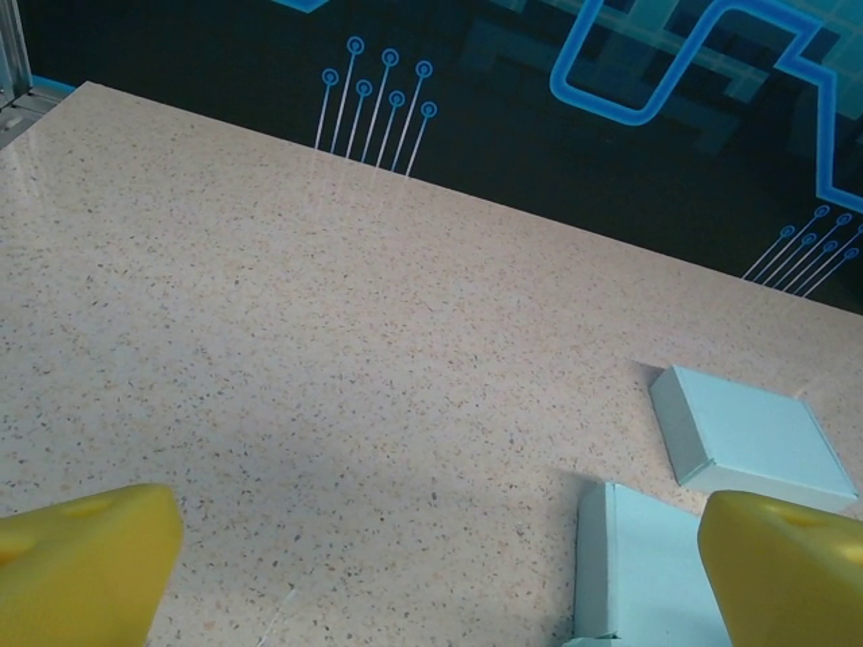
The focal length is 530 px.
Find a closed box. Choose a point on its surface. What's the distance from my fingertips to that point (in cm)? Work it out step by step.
Where the fingertips would meet: at (438, 515), depth ≈ 9.3 cm
Closed box: at (749, 432), depth ≈ 45.0 cm
Forward = object depth - fingertip depth = 45.0 - 9.3 = 35.7 cm
Right of the fingertips ≈ 27.3 cm
Down from the fingertips ≈ 6.0 cm
Total distance = sqrt(forward^2 + right^2 + down^2) = sqrt(35.7^2 + 27.3^2 + 6.0^2) = 45.3 cm
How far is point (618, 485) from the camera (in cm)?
36.2
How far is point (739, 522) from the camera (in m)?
0.082
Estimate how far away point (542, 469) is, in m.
0.404
